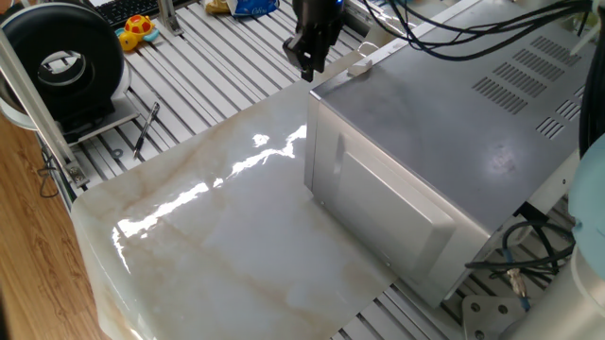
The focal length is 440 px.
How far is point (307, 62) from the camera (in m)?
0.700
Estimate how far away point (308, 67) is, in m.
0.714
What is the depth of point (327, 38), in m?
0.693
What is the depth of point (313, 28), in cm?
65.3
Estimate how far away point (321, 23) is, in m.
0.664
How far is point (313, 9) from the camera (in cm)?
61.6
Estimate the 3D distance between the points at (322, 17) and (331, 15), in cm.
1.3
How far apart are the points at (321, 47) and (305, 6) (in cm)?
11.5
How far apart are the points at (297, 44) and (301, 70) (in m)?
0.084
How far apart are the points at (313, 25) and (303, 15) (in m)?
0.026
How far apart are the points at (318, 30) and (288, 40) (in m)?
0.048
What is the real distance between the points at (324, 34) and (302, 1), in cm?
8.6
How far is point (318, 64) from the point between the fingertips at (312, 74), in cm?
1.9
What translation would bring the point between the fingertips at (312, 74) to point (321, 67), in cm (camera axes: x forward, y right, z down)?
-0.3, 1.6, -1.1
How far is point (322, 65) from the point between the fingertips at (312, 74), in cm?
2.3
